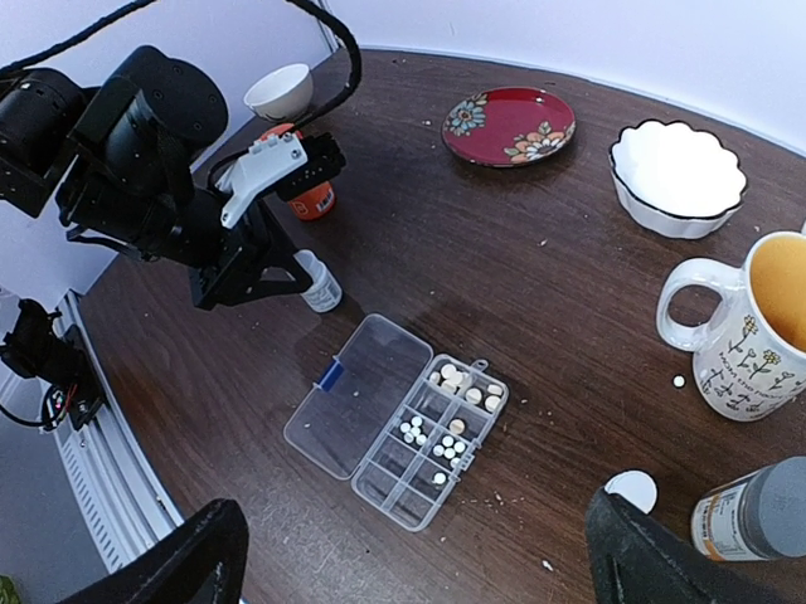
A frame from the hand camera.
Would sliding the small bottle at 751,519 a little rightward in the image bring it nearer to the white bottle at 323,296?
no
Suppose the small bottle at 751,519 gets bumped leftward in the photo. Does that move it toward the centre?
yes
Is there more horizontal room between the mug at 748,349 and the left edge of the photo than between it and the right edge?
yes
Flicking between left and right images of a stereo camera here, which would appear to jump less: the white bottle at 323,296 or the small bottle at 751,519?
the white bottle
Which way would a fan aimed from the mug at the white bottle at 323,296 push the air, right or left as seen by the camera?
left
